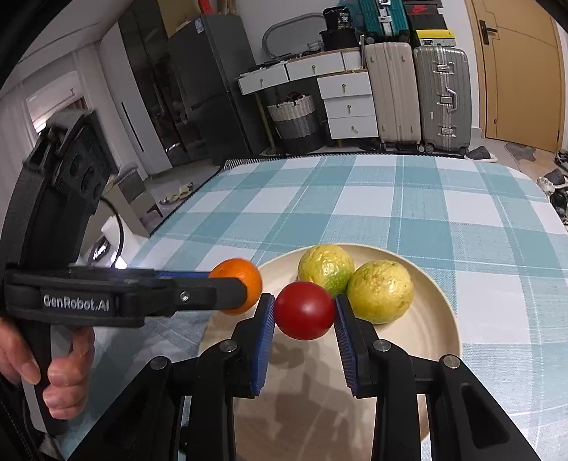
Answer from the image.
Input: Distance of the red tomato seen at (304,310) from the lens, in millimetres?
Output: Depth: 108 mm.
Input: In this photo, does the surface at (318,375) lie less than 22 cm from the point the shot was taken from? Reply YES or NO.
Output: YES
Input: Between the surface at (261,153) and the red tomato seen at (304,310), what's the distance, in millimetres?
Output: 2033 mm or so.
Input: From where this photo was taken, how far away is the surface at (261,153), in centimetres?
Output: About 199.5 cm from the camera.
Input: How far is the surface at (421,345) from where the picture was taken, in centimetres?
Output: 13.4 cm.
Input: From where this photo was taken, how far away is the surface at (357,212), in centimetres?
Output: The depth is 28.8 cm.
